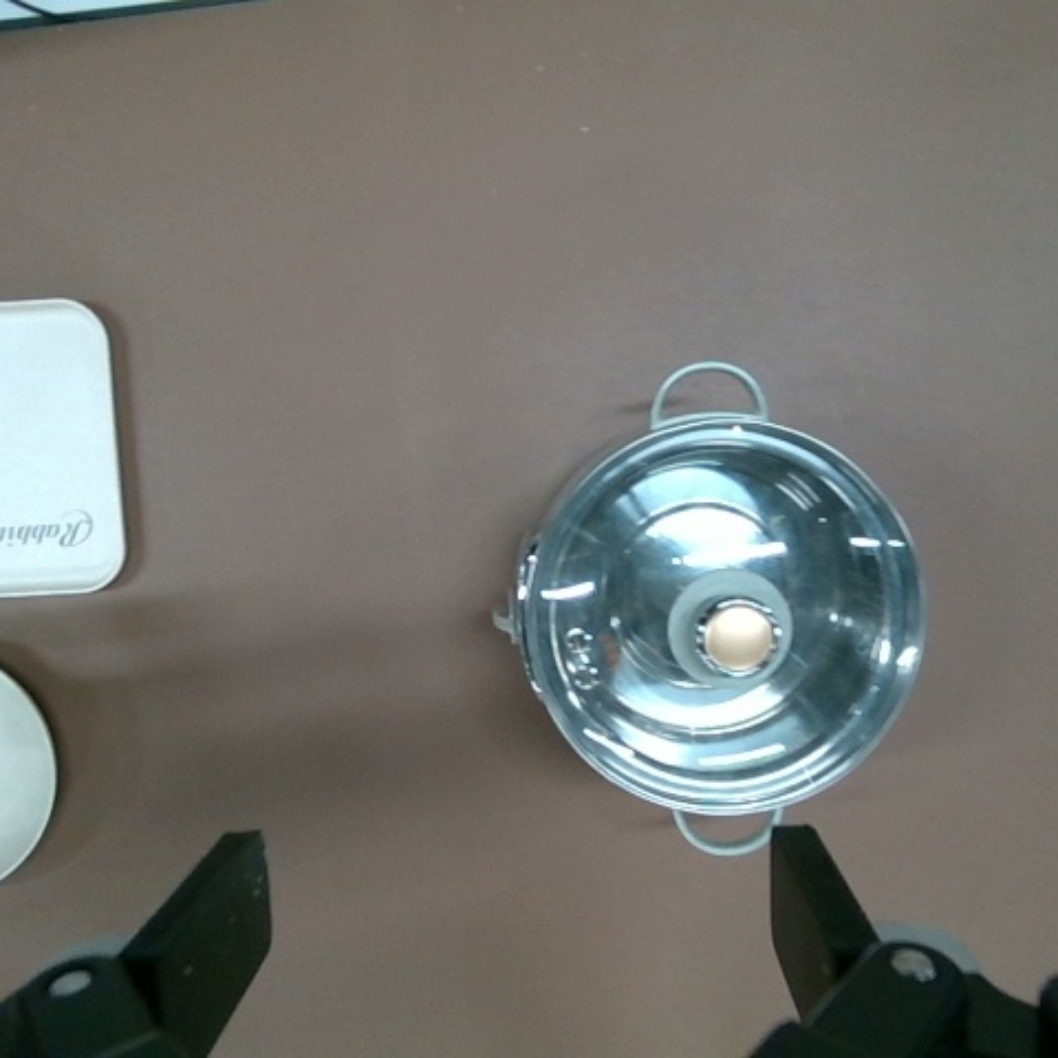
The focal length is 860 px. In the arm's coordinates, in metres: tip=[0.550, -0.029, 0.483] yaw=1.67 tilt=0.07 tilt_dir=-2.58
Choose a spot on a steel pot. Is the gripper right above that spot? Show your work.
Steel pot: at (715, 616)
Where the gripper would land: (573, 592)
Error right in the picture ≈ 0.080 m
Error up in the picture ≈ -0.002 m
Picture right, in the arm's axes = (cos(yaw), sin(yaw)) = (cos(1.67), sin(1.67)) = (-0.099, 0.995)
Picture up, in the arm's axes = (-sin(yaw), cos(yaw)) = (-0.995, -0.099)
Move = error right × picture right + error up × picture up = 0.080 × (-0.099, 0.995) + (-0.002) × (-0.995, -0.099) = (-0.006, 0.080) m
Goal = tip + move = (0.550, -0.029) + (-0.006, 0.080) = (0.544, 0.051) m
Length of the move = √((-0.006)² + 0.080²) = 0.080 m
Lined up (within 0.02 m)? 0.080 ≥ 0.02, so no
